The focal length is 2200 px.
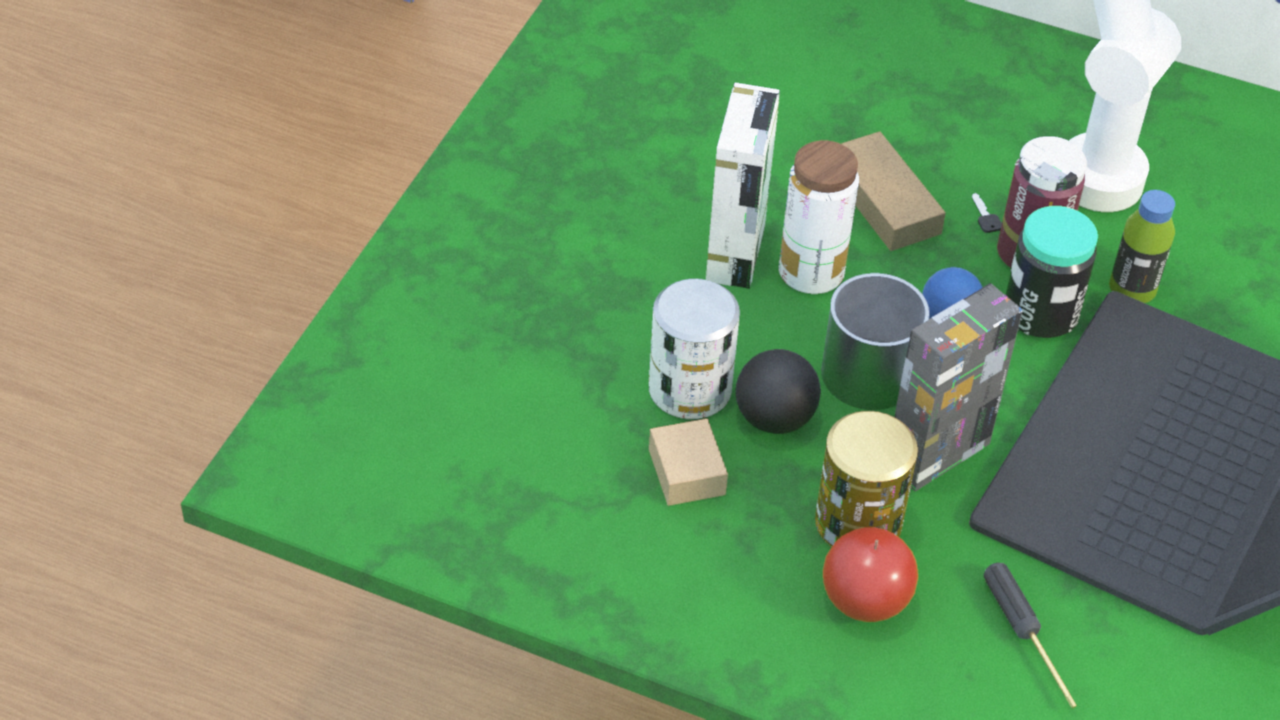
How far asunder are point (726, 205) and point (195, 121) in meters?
1.493

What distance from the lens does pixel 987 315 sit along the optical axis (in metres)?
1.806

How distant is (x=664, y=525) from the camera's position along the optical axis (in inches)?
73.63

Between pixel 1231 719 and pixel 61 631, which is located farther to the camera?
pixel 61 631

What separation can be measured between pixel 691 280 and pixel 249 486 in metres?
0.419

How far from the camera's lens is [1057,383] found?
1977 mm

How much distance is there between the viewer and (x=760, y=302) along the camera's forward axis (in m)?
2.047

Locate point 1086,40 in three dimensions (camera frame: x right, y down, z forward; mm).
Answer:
(469, -336, 2314)

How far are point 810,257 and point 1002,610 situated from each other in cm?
38.6

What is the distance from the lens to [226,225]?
3122 mm

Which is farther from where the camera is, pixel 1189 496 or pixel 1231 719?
pixel 1189 496

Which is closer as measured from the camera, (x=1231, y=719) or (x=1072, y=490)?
(x=1231, y=719)

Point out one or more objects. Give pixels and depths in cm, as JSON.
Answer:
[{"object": "box", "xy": [688, 462], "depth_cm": 187.8}, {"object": "jar", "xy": [818, 216], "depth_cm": 197.4}]

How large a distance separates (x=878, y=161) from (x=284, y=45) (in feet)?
4.919

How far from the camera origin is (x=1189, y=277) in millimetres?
2089

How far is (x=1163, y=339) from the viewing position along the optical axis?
79.44 inches

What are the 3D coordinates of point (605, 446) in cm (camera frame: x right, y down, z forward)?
(-3.0, 7.6, 192.5)

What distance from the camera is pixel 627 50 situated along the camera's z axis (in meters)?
2.277
